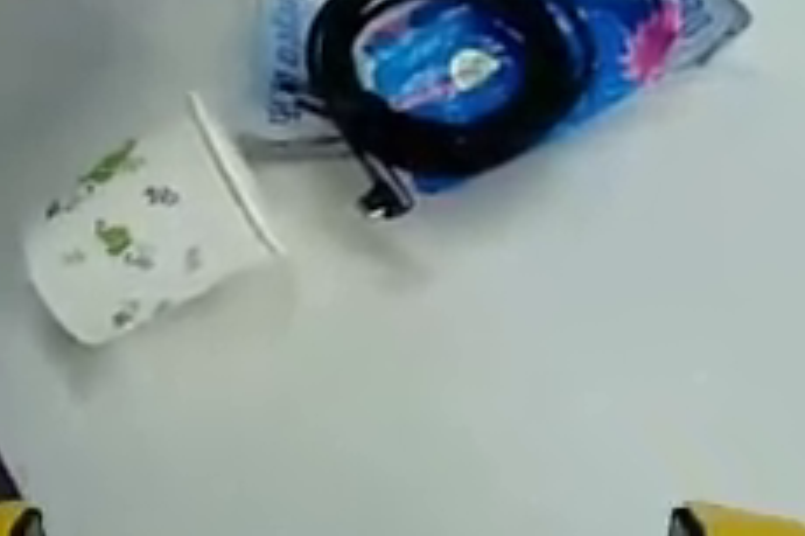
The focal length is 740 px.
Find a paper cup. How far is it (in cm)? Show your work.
Pixel: (127, 243)
Endpoints: (101, 156), (178, 302)
Span in pixels = √((178 − 101)² + (302 − 156)²) = 165 px
Real span ≈ 5.6 cm
Depth = focal length × real span / span in pixels = 740 × 5.6 / 165 = 25.1 cm
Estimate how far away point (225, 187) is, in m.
0.233
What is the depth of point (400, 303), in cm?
24.5
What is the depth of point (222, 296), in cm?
27.0
